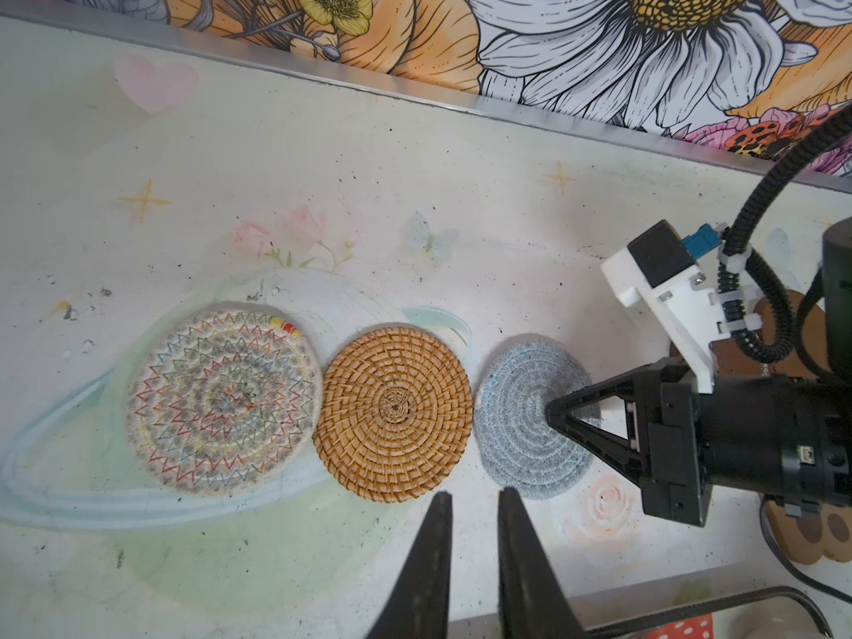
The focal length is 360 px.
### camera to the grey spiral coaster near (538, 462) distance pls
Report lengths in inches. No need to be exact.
It's about 10 inches away.

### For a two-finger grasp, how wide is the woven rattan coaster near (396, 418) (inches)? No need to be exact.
roughly 4 inches

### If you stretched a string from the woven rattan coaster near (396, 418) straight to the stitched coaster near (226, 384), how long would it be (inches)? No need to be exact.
Looks like 4 inches.

